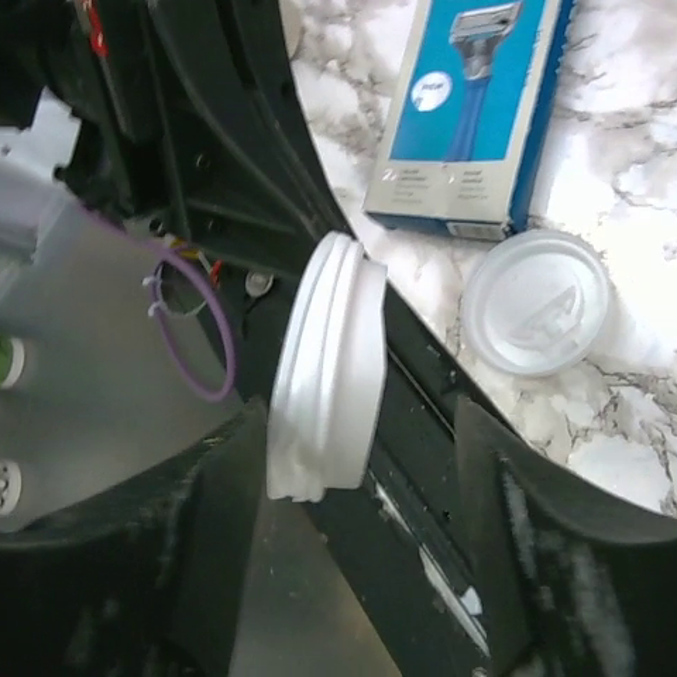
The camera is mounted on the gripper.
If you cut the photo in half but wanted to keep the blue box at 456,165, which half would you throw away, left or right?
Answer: left
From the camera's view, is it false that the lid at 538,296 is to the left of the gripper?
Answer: yes
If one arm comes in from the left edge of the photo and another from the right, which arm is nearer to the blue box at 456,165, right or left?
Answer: right
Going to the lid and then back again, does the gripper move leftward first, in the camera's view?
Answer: no
